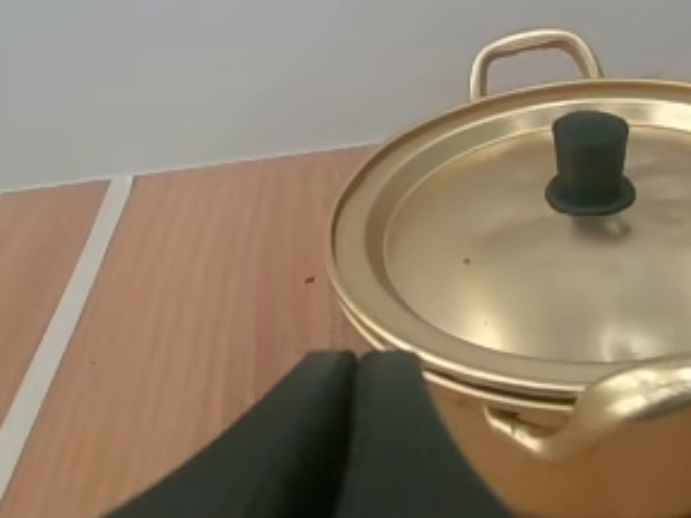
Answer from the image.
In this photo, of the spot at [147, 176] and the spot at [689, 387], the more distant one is the spot at [147, 176].
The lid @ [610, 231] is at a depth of 10.3 inches.
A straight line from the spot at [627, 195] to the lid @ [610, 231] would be 0.6 inches long.
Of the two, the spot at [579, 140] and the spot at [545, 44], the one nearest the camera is the spot at [579, 140].
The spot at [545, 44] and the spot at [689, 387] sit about 8.0 inches from each other.
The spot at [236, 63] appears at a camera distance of 18.8 inches.
